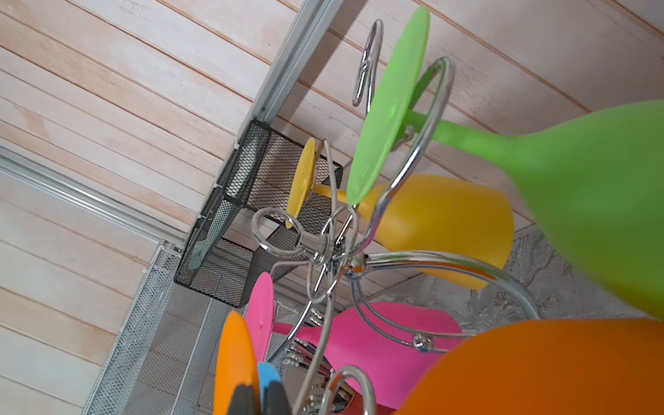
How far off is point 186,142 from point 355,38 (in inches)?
12.66

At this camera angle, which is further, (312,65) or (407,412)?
(312,65)

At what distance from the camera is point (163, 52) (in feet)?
1.495

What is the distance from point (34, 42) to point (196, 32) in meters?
0.268

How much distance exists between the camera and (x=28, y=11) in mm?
431

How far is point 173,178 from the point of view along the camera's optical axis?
2.164 feet

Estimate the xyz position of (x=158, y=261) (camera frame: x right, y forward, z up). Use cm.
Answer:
(-32.7, 66.7, -9.5)

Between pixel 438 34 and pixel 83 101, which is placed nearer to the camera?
pixel 438 34

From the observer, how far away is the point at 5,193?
2.183 ft

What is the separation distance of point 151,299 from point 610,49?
69.0 cm

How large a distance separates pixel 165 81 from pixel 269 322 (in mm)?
382

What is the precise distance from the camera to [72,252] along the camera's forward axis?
0.693 metres

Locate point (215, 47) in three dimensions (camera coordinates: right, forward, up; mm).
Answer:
(-145, 441, 185)

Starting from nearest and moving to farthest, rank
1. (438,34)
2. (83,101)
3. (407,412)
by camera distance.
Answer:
1. (407,412)
2. (438,34)
3. (83,101)

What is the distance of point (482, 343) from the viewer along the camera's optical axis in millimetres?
148

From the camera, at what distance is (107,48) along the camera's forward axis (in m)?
0.460

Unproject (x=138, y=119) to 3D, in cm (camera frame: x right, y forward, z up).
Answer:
(-31.2, 55.6, 13.3)

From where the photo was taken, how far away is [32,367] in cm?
60.0

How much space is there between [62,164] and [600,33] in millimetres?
838

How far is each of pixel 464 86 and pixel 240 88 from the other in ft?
0.869

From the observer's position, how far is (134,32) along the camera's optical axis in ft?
1.435

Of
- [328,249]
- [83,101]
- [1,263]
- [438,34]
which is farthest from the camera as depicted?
[1,263]

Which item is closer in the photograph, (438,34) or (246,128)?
(438,34)
